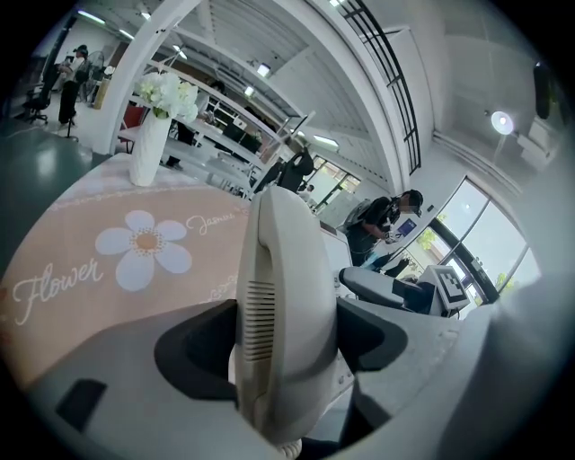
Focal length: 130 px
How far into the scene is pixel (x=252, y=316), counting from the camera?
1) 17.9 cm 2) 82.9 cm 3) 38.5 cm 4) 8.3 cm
4
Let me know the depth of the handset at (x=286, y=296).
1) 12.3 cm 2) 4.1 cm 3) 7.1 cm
3
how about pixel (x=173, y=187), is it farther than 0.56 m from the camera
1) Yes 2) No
2
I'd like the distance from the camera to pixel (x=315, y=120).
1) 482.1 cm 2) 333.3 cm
2
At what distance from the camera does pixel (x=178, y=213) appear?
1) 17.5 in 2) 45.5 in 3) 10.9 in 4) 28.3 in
3
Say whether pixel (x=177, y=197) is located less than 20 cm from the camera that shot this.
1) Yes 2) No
2
